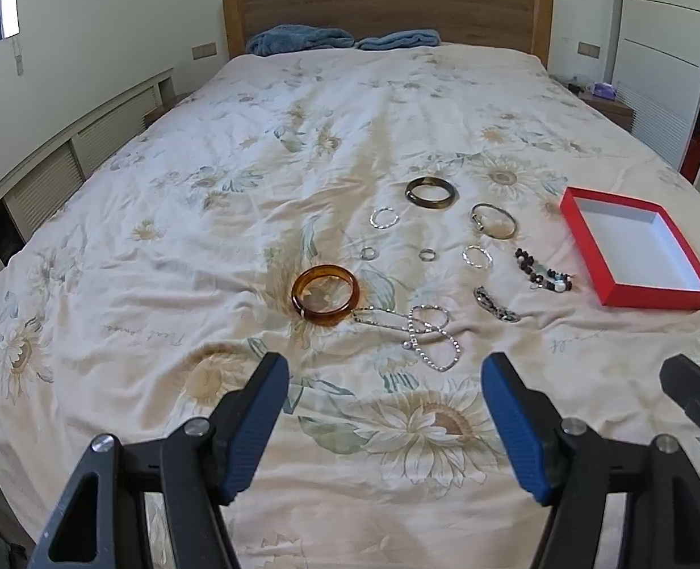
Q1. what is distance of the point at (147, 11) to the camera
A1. 129.6cm

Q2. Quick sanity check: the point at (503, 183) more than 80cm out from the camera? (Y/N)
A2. N

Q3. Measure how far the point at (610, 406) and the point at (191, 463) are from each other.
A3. 32.6cm

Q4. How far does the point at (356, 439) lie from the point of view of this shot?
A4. 25.2cm

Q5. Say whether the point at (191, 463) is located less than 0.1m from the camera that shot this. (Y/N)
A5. Y

